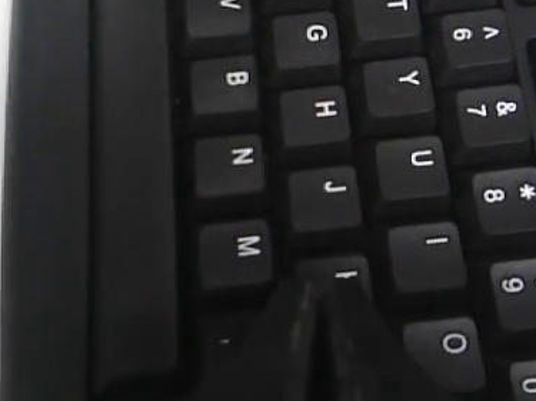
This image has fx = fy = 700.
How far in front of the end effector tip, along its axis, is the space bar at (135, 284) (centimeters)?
About 2.2 centimeters, forward only.
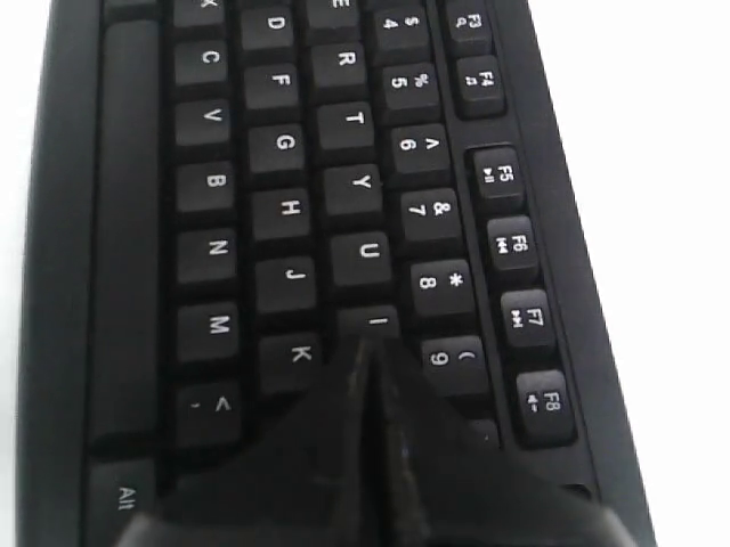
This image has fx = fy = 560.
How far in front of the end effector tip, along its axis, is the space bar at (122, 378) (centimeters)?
About 1.2 centimeters, forward only.
